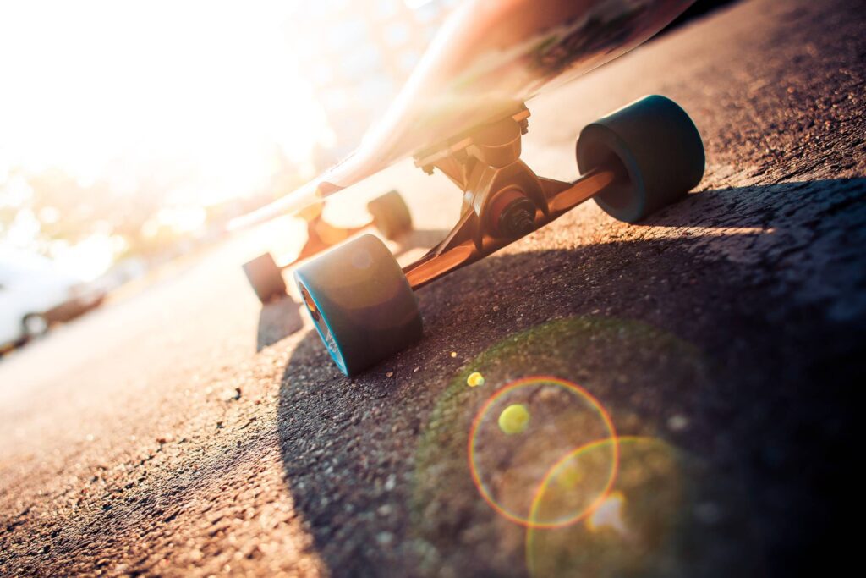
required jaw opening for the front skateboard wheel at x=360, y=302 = 5.0 cm.
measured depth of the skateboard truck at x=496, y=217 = 27.8 cm.
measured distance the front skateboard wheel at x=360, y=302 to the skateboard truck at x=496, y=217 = 8.6 cm.
